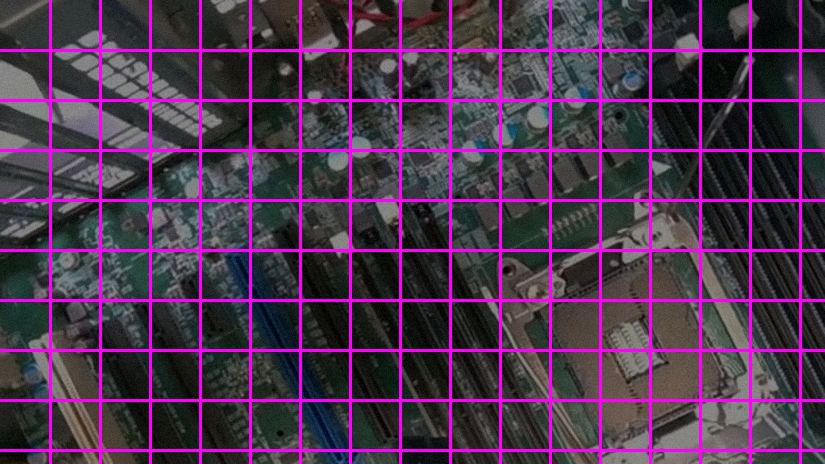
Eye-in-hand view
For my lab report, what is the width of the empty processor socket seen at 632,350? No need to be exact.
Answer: 5cm
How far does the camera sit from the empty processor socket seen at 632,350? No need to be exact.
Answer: 21cm
